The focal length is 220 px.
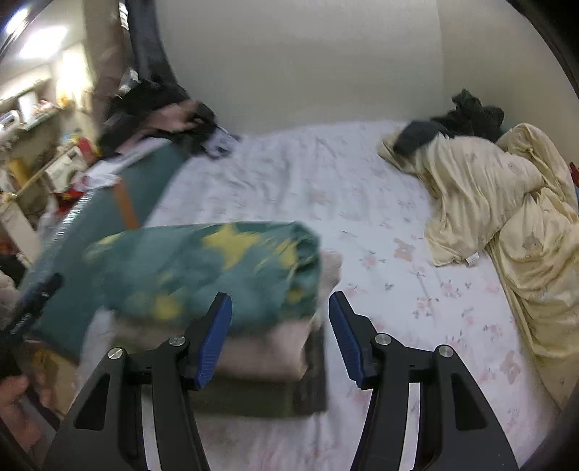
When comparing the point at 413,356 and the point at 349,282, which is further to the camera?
the point at 349,282

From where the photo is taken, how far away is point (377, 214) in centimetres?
52.1

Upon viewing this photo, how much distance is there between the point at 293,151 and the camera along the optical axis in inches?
33.92

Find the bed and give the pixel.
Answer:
(362, 203)

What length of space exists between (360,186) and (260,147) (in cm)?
52.3

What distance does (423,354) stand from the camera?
0.064 m

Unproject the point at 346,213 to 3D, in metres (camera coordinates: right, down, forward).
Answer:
(0.165, -0.067, 0.537)

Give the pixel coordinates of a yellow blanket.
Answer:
(488, 203)

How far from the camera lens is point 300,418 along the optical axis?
0.244 meters

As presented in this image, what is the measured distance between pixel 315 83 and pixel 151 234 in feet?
3.712

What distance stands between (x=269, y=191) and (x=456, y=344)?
61.3cm

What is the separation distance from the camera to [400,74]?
83.2 cm

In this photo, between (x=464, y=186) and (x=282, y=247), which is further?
(x=464, y=186)

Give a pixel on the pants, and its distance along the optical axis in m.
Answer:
(195, 272), 0.178 m

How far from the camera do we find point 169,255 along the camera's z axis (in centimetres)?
19.1

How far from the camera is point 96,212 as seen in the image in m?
0.416

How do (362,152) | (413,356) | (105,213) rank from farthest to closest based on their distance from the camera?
1. (362,152)
2. (105,213)
3. (413,356)

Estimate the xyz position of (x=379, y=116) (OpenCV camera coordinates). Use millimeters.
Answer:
(558, -703, 1034)

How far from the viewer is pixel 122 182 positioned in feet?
1.690

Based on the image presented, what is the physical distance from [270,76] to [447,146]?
2.920ft
